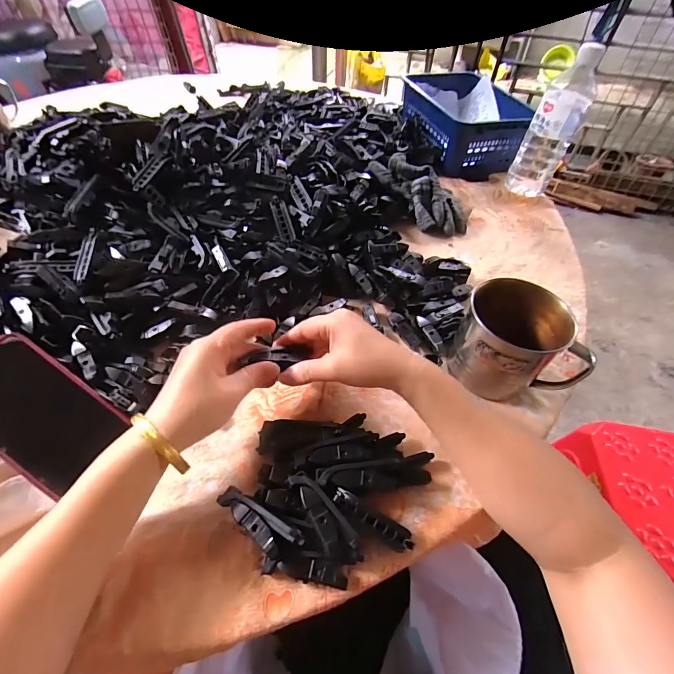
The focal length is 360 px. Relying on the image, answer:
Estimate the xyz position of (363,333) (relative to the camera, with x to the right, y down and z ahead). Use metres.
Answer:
(0.022, -0.003, 0.299)

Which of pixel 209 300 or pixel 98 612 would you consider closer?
pixel 98 612

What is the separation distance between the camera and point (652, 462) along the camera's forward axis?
638 mm

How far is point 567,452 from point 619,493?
110 millimetres

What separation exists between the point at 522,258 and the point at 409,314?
0.21 meters

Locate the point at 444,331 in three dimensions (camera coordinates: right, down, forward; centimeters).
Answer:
(12.1, -0.6, 40.8)

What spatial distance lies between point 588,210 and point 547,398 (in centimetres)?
143.2

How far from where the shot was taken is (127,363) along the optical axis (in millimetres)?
361

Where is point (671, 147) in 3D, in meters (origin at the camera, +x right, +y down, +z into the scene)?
(1.171, -0.665, 1.258)

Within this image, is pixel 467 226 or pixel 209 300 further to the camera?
pixel 467 226

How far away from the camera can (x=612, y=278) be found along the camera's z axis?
4.014 feet

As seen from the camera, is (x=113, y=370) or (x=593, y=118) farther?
(x=593, y=118)

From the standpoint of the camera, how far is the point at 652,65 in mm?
1179

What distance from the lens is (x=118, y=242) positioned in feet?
1.43

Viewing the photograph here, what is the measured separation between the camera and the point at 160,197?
46.4 cm

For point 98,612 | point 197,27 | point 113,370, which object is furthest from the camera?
point 197,27

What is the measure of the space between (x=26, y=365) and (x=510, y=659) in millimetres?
569

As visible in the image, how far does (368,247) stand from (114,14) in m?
2.08

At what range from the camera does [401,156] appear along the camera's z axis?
20.97 inches

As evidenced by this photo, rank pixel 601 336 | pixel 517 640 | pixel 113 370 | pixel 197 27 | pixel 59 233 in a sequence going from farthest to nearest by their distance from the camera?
pixel 197 27
pixel 601 336
pixel 59 233
pixel 517 640
pixel 113 370

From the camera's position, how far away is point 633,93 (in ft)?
4.13

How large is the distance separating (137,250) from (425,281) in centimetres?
34.5

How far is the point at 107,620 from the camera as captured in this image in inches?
9.76
